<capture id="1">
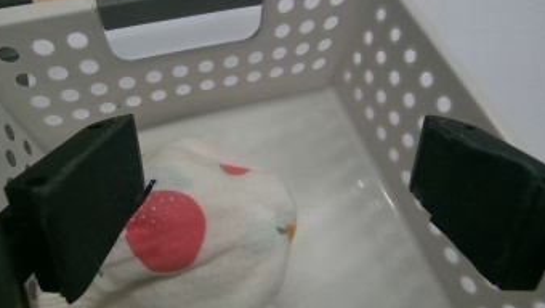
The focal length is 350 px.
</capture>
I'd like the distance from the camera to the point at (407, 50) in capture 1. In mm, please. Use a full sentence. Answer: The camera sees the point at (407, 50) in capture 1 at a depth of 176 millimeters.
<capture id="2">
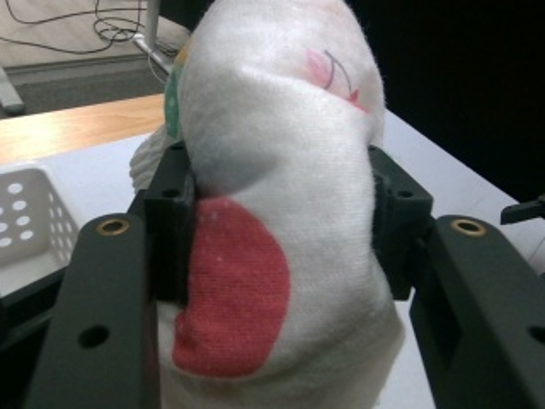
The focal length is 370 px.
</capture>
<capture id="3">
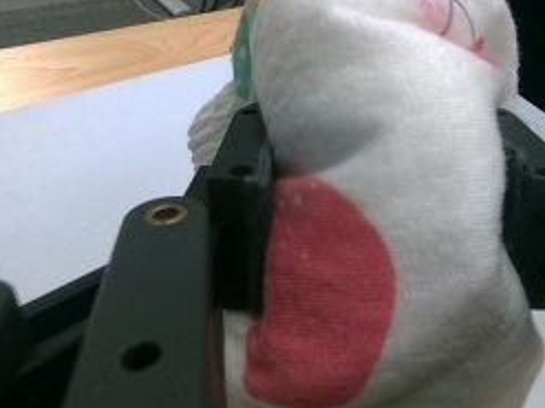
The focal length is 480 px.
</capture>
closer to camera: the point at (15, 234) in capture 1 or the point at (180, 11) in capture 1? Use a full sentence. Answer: Comparing the point at (15, 234) in capture 1 with the point at (180, 11) in capture 1, the nearer to the camera is the point at (15, 234) in capture 1.
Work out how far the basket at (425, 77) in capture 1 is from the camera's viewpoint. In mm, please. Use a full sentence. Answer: The scene depth at the basket at (425, 77) in capture 1 is 169 millimeters.
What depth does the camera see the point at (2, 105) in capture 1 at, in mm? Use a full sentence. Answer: The scene depth at the point at (2, 105) in capture 1 is 162 millimeters.
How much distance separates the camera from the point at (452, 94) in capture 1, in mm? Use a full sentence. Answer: Along the camera's viewing axis, the point at (452, 94) in capture 1 is 157 millimeters out.
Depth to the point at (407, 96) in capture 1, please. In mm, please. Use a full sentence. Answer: Looking through the camera, the point at (407, 96) in capture 1 is about 182 millimeters away.
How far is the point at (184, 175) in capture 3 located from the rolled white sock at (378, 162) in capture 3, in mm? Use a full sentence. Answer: The actual distance between the point at (184, 175) in capture 3 and the rolled white sock at (378, 162) in capture 3 is close to 290 millimeters.
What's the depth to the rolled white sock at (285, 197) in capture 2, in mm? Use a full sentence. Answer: The rolled white sock at (285, 197) in capture 2 has a depth from the camera of 79 millimeters.
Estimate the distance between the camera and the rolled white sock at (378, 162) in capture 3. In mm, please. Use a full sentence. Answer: The distance between the camera and the rolled white sock at (378, 162) in capture 3 comes out to 78 millimeters.
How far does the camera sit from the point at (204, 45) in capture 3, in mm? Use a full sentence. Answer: From where the picture was taken, the point at (204, 45) in capture 3 is about 518 millimeters away.
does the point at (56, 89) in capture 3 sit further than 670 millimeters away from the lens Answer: no
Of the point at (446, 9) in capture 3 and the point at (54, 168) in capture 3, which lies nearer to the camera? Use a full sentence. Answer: In the depth comparison of the point at (446, 9) in capture 3 and the point at (54, 168) in capture 3, the closer one is the point at (446, 9) in capture 3.
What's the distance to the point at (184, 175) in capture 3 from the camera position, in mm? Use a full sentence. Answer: As far as I can tell, the point at (184, 175) in capture 3 is 357 millimeters from the camera.
